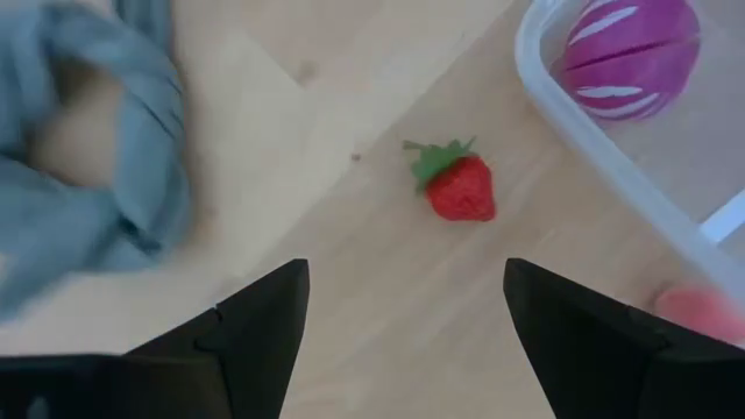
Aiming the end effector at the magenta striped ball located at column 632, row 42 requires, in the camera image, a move up.
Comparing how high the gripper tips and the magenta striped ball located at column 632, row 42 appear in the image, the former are lower.
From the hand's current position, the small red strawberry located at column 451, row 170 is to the right.
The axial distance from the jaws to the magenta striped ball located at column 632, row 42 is 53 millimeters.
